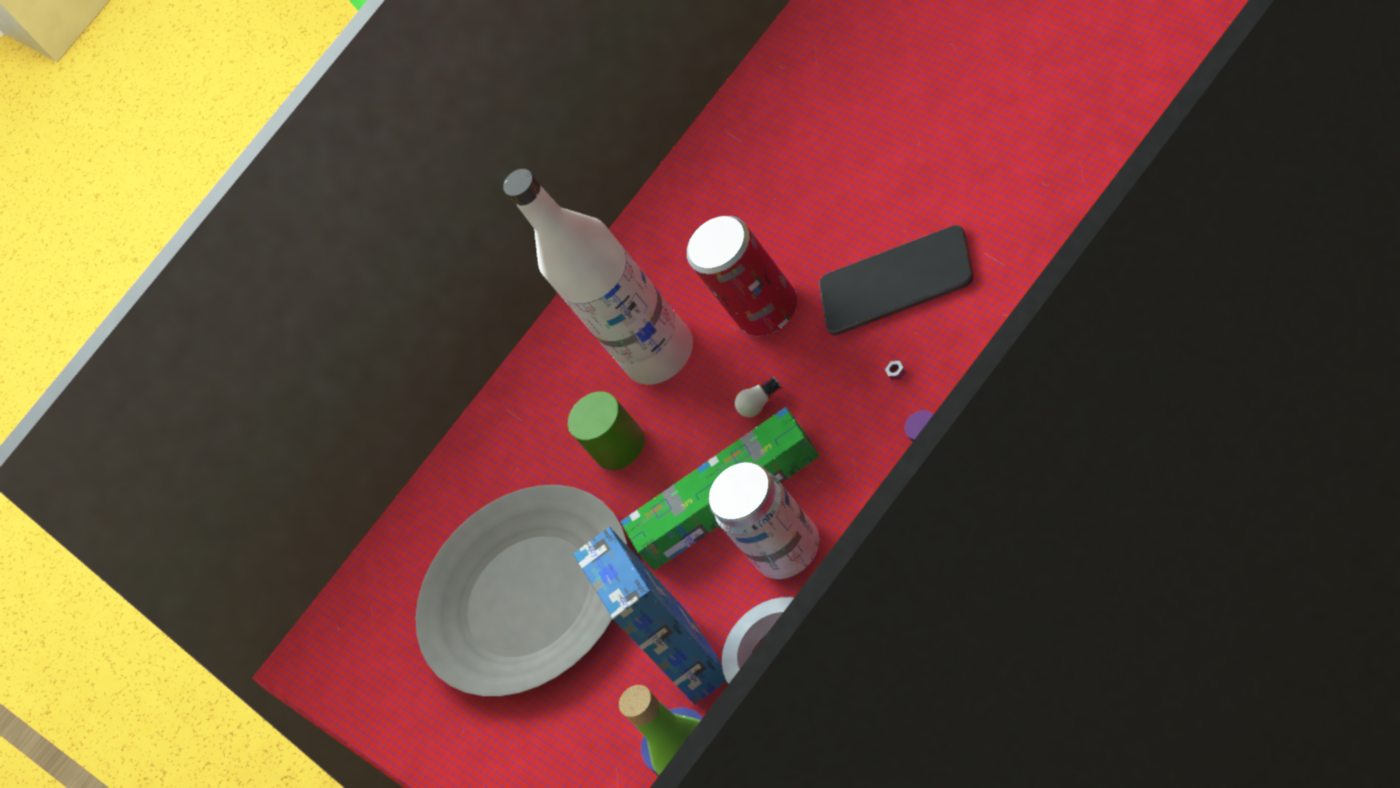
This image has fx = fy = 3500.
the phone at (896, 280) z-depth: 3.4 m.
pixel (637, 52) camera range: 3.8 m.
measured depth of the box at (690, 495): 3.3 m.
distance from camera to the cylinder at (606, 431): 3.4 m.
